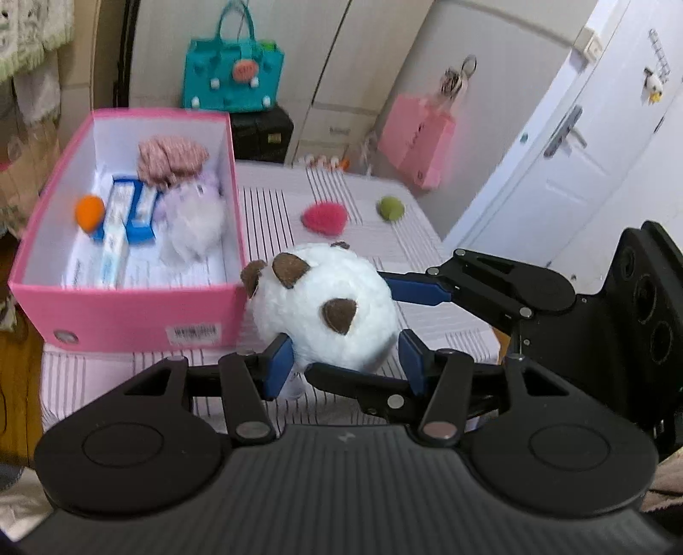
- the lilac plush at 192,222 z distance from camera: 12 in
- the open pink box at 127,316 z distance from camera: 8 in
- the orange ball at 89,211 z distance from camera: 11 in
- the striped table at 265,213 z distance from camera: 18 in
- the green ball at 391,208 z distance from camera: 21 in
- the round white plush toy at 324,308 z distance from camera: 6 in
